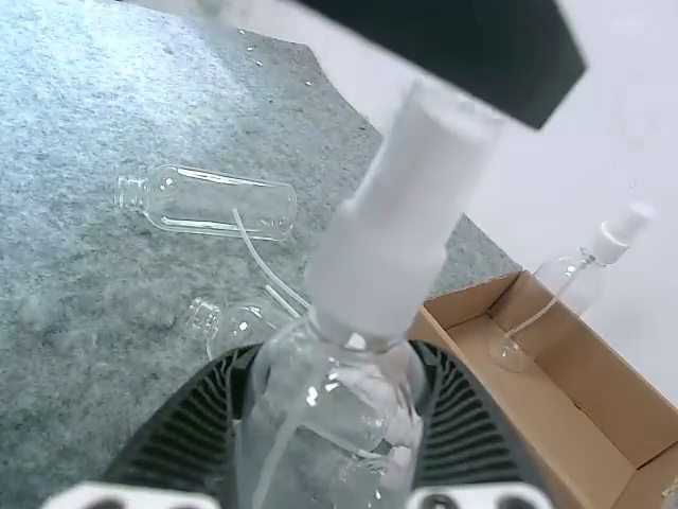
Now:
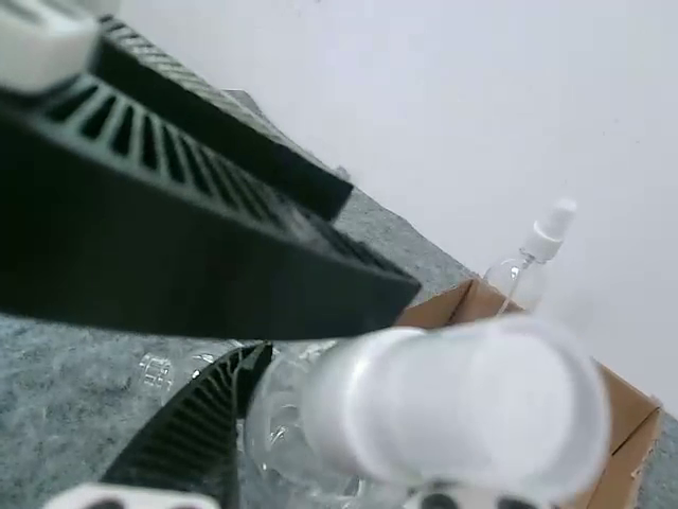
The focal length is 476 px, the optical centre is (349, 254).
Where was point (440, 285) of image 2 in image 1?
[482, 273]
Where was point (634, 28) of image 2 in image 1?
out of view
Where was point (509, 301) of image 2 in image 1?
[556, 300]
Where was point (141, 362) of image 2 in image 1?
[191, 304]
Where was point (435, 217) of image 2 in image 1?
[486, 202]
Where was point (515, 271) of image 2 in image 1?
[571, 270]
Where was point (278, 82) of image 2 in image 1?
[343, 40]
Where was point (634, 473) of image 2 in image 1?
[665, 492]
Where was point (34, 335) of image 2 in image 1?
[89, 262]
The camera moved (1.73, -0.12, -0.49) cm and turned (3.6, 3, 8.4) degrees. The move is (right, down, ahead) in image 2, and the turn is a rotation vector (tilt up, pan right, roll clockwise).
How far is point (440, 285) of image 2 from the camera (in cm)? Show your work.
Same point in image 1: (482, 273)
Lens distortion: small
With the camera's turn undone = (482, 273) rotated by (-3.6, -3, -8.4) degrees = (459, 285)
Parallax in x = 459 - 440 = 19 px
Pixels from centre = 459 - 349 = 110 px
Depth = (focal length × move right - pixels from centre × move ahead) / parallax = (476 × 1.73 - 110 × (-0.49)) / 19 = (823.48 - (-53.9)) / 19 = 877.38 / 19 = 46.2 cm
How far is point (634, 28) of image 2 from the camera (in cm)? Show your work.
Same point in image 1: out of view, so can't triangulate
Estimated depth ≈ 39.4 cm
